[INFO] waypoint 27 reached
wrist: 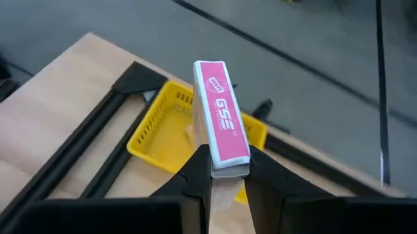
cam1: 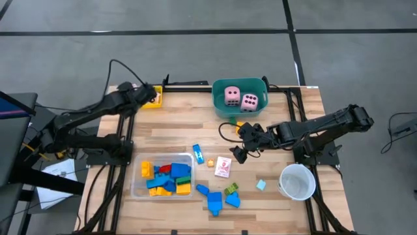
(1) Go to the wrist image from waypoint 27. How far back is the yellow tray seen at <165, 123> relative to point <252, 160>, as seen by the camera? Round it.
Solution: 23 cm
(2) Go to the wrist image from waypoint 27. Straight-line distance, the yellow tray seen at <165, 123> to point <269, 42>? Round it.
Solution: 179 cm
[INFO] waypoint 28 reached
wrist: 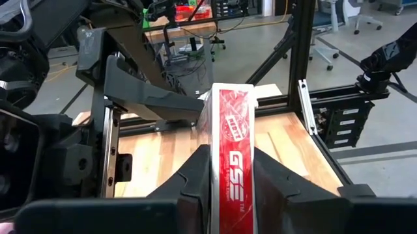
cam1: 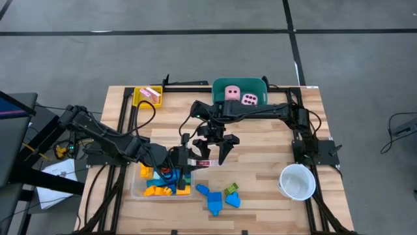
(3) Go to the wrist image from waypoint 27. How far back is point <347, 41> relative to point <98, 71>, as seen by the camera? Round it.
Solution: 182 cm
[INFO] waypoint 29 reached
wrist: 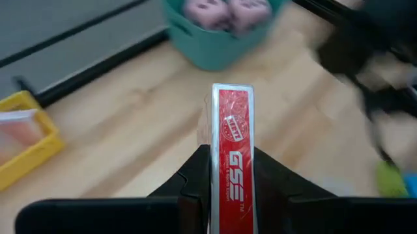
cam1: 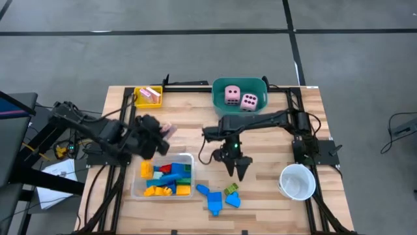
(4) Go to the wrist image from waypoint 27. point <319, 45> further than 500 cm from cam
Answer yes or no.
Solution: no
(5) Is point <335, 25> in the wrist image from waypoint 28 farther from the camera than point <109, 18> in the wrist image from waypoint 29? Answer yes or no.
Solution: yes
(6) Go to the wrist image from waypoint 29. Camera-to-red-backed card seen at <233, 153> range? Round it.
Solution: 9 cm
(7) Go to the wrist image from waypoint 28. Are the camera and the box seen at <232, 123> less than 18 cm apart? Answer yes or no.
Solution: yes
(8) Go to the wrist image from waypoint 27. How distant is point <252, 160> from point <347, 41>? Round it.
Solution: 263 cm
